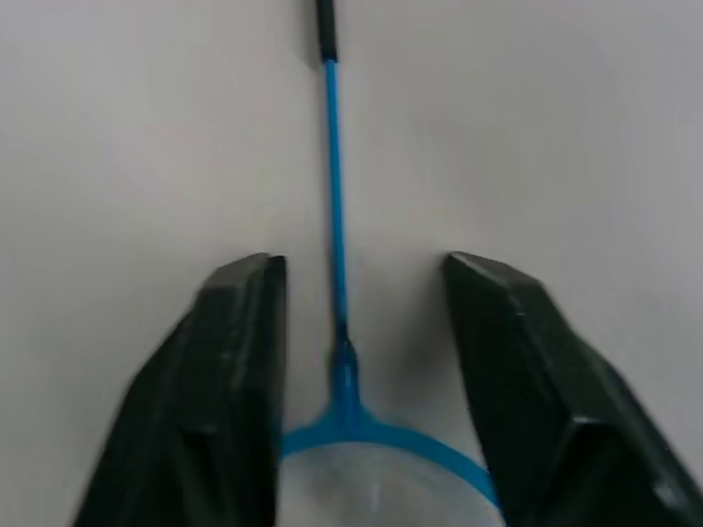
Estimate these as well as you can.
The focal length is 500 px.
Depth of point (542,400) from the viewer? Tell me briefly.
Point (542,400) lies at roughly 6.2cm from the camera.
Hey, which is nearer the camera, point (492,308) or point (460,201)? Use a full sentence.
In the depth comparison of point (492,308) and point (460,201), the closer one is point (492,308).
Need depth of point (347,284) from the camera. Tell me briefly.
The scene depth at point (347,284) is 9.9cm.
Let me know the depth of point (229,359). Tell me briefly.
The depth of point (229,359) is 6.2cm.
